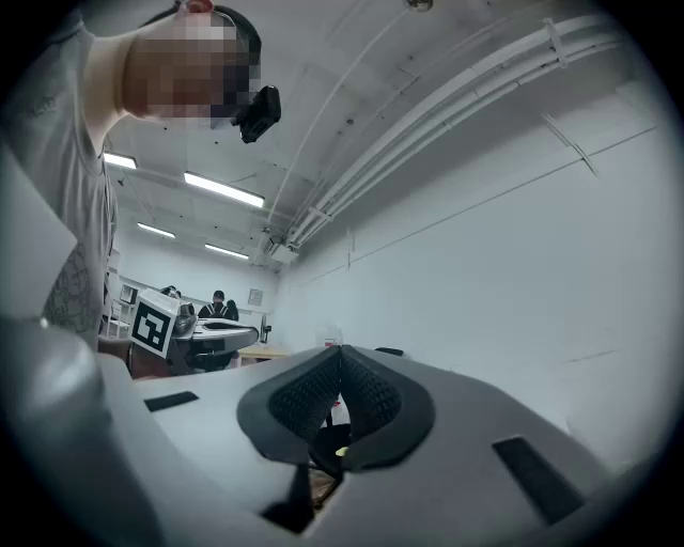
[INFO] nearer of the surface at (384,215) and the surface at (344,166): surface at (384,215)
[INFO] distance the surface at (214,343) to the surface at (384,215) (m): 1.89
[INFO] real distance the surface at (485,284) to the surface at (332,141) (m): 2.44
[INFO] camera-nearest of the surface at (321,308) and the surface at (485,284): surface at (485,284)
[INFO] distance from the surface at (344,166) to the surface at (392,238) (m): 1.45
